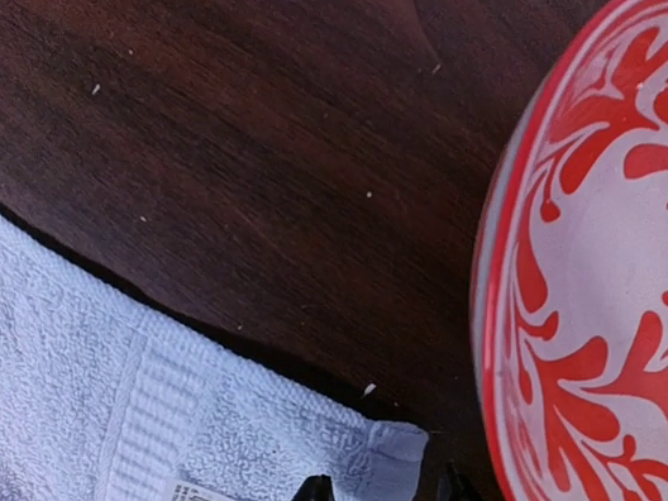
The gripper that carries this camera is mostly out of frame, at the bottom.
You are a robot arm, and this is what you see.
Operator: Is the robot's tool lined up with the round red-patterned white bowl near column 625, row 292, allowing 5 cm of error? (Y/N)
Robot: N
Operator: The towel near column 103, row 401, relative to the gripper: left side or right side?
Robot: It's left for the towel near column 103, row 401.
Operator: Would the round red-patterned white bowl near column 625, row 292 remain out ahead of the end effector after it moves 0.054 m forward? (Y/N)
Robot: N
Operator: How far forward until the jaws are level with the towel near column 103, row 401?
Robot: Looks like 1.0 cm.
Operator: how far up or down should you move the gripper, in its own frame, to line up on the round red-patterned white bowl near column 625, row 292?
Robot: It's 4.0 cm up.
